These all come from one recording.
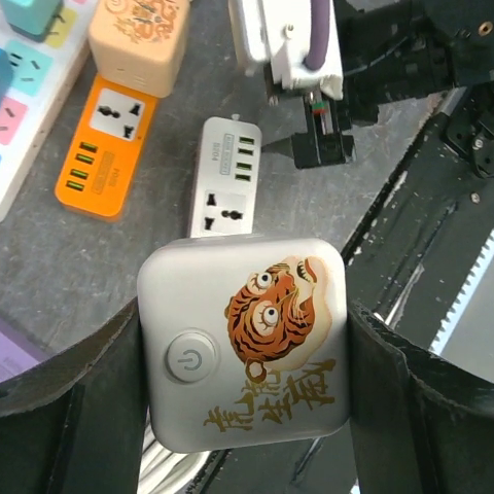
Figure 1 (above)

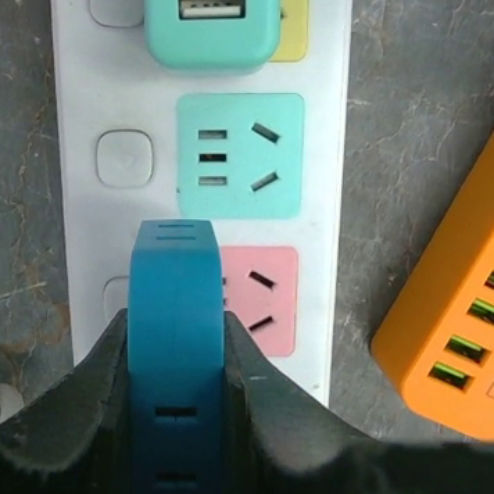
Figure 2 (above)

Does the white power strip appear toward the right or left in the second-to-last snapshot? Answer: left
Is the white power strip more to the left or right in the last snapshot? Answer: left
